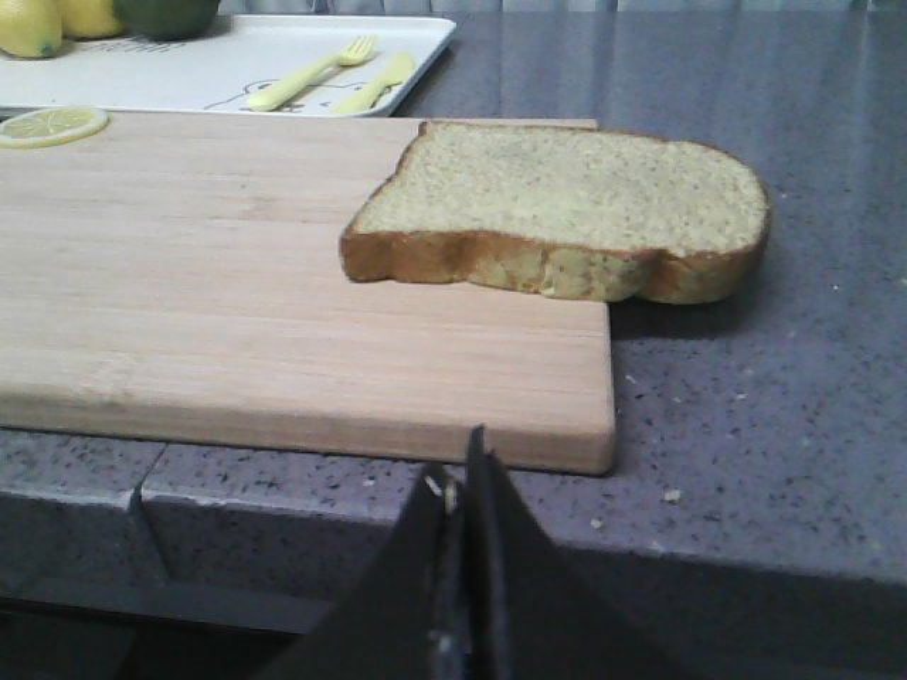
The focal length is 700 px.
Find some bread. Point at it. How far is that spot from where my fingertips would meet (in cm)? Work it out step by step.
Where the fingertips would meet: at (466, 515), depth ~ 11.7 cm
Bread: at (574, 213), depth ~ 24.6 cm
Ahead = object depth - fingertip depth = 24.6 - 11.7 = 12.9 cm
Right of the fingertips ~ 4.1 cm
Down from the fingertips ~ -7.1 cm
Straight-line distance = sqrt(ahead**2 + right**2 + down**2) = sqrt(12.9**2 + 4.1**2 + (-7.1)**2) = 15.3 cm
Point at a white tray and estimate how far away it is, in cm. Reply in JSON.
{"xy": [121, 74], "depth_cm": 53.1}
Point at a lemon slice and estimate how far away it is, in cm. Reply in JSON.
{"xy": [67, 123], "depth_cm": 38.4}
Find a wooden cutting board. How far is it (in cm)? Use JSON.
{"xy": [180, 305], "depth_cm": 23.5}
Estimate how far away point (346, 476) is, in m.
0.19
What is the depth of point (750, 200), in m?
0.26
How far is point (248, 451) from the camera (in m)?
0.20
